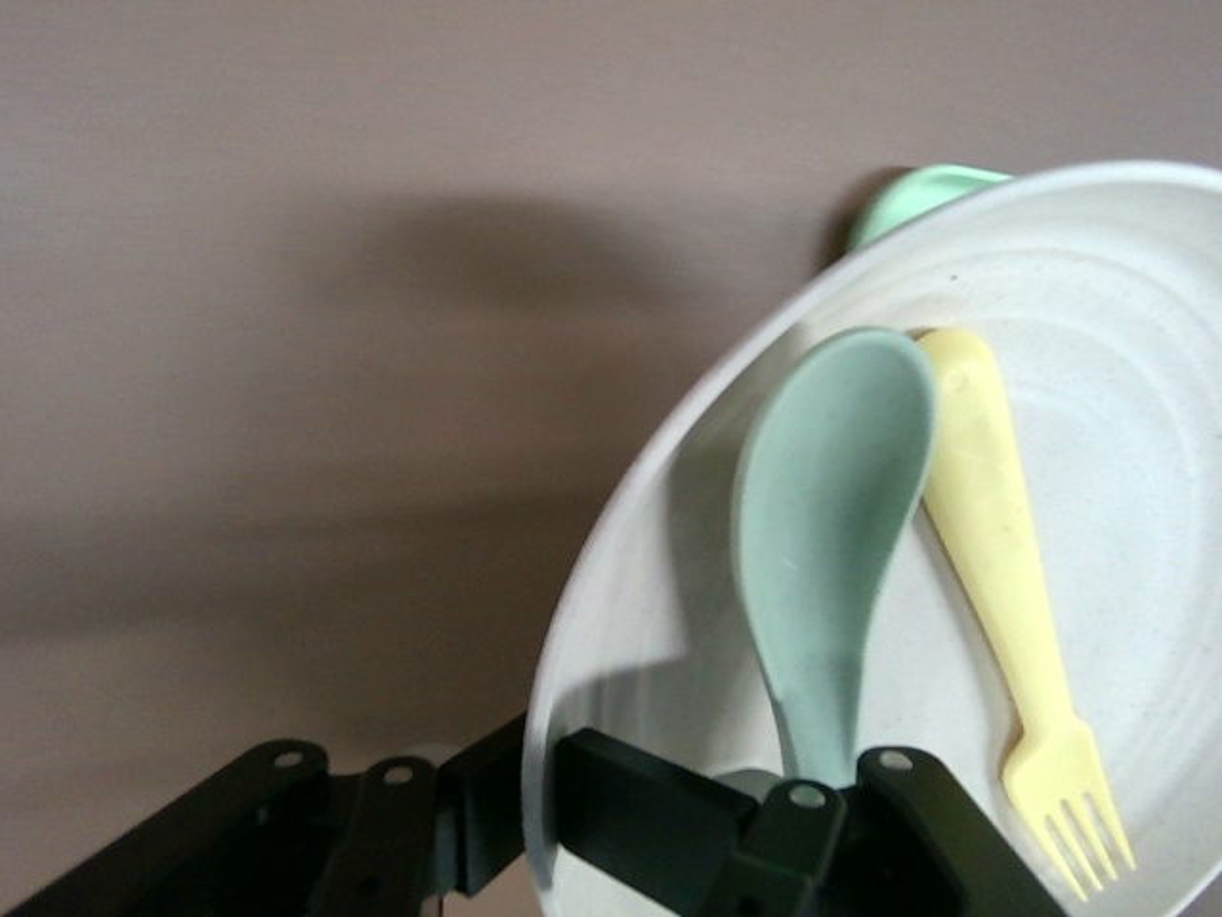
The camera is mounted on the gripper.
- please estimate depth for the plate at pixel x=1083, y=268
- Around 13.7 centimeters.
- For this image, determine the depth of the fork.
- Around 18.0 centimeters.
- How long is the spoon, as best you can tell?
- Around 6.8 centimeters.
